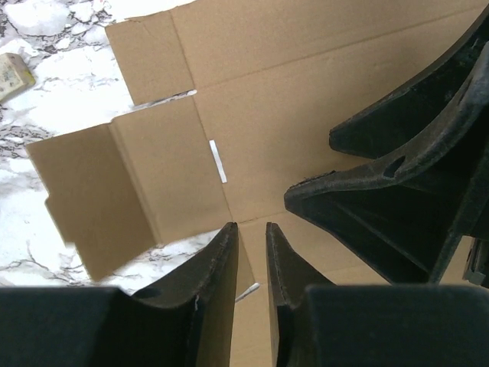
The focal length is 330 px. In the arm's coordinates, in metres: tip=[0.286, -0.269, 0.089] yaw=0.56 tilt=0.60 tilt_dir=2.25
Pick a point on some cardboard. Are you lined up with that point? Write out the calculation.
Cardboard: at (285, 62)
Going straight down, the gripper lands at: (264, 184)
Offset right in the picture ≈ 0.012 m
Offset up in the picture ≈ 0.076 m
Picture right, in the arm's axes = (cos(yaw), sin(yaw)) = (cos(0.56), sin(0.56)) = (0.847, 0.531)
Picture up, in the arm's axes = (-sin(yaw), cos(yaw)) = (-0.531, 0.847)
Move = offset right · picture right + offset up · picture up = 0.012 · (0.847, 0.531) + 0.076 · (-0.531, 0.847) = (-0.030, 0.071) m
Goal = tip + move = (0.286, -0.269) + (-0.030, 0.071) = (0.256, -0.198) m
Length of the move = √((-0.030)² + 0.071²) = 0.077 m
Lined up (within 0.02 m)? 0.077 ≥ 0.02, so no
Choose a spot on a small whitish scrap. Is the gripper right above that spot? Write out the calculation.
Small whitish scrap: at (1, 79)
Going straight down, the gripper lands at: (264, 184)
Offset right in the picture ≈ -0.162 m
Offset up in the picture ≈ 0.067 m
Picture right, in the arm's axes = (cos(yaw), sin(yaw)) = (cos(0.56), sin(0.56)) = (0.847, 0.531)
Picture up, in the arm's axes = (-sin(yaw), cos(yaw)) = (-0.531, 0.847)
Move = offset right · picture right + offset up · picture up = -0.162 · (0.847, 0.531) + 0.067 · (-0.531, 0.847) = (-0.173, -0.029) m
Goal = tip + move = (0.286, -0.269) + (-0.173, -0.029) = (0.113, -0.298) m
Length of the move = √((-0.173)² + (-0.029)²) = 0.175 m
Lined up (within 0.02 m)? 0.175 ≥ 0.02, so no
